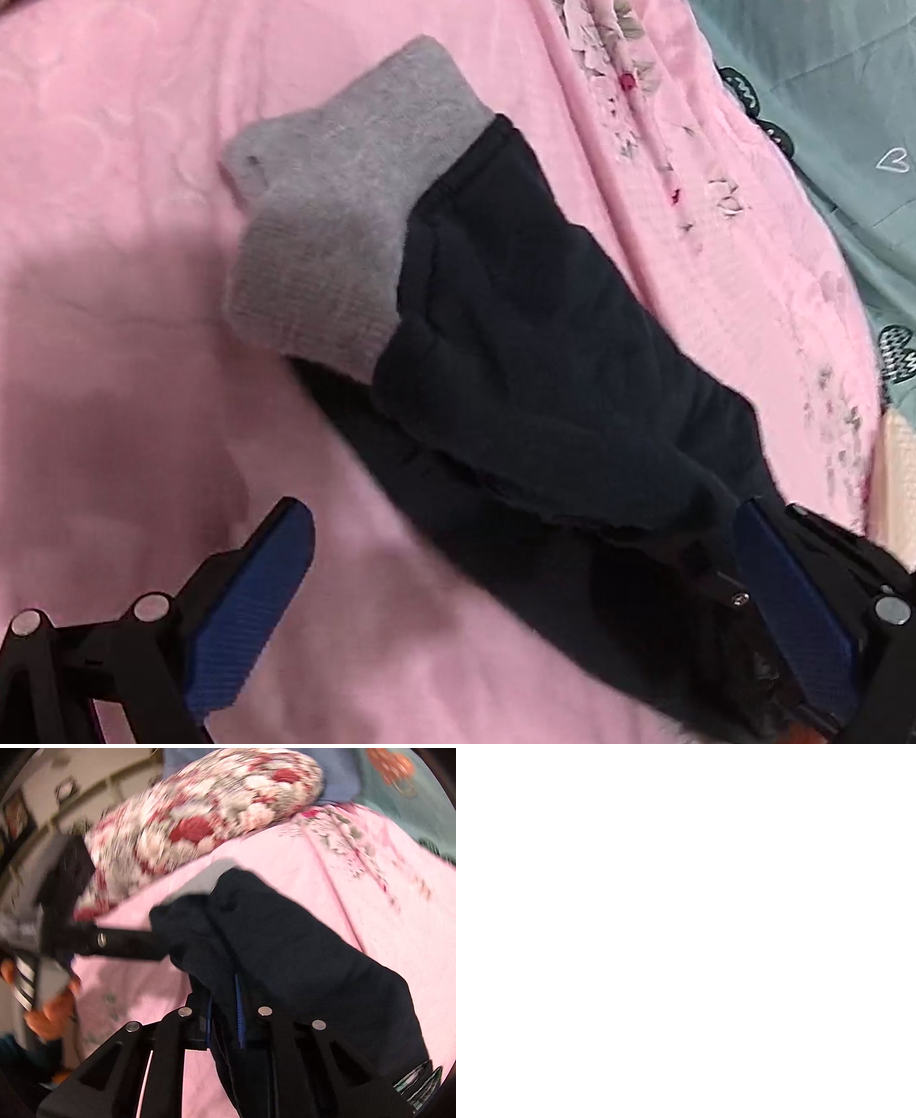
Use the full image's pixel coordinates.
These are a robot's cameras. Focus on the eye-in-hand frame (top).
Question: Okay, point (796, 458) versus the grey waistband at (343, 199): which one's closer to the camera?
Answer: grey waistband at (343, 199)

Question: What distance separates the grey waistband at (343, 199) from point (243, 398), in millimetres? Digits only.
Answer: 54

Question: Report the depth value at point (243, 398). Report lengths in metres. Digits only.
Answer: 0.122

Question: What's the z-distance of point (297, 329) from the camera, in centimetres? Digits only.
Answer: 10.7

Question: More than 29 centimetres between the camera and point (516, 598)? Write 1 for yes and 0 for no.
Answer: 0

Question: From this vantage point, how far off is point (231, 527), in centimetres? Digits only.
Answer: 11.0

